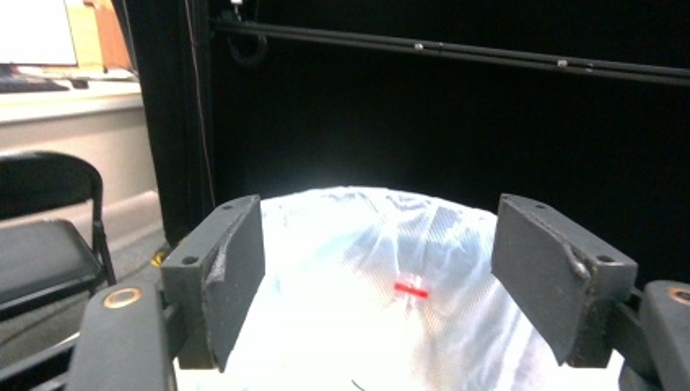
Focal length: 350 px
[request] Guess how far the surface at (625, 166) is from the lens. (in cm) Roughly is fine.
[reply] 102 cm.
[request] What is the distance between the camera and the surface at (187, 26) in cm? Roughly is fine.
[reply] 130 cm.
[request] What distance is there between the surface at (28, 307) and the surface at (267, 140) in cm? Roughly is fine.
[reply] 98 cm.
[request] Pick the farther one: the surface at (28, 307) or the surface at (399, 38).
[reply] The surface at (399, 38).
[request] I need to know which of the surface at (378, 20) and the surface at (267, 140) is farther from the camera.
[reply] The surface at (267, 140).
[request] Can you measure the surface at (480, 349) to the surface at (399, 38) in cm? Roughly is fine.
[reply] 109 cm.
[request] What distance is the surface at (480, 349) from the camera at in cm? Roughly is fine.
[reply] 29 cm.
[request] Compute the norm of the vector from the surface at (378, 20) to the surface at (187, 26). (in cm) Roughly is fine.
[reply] 70 cm.
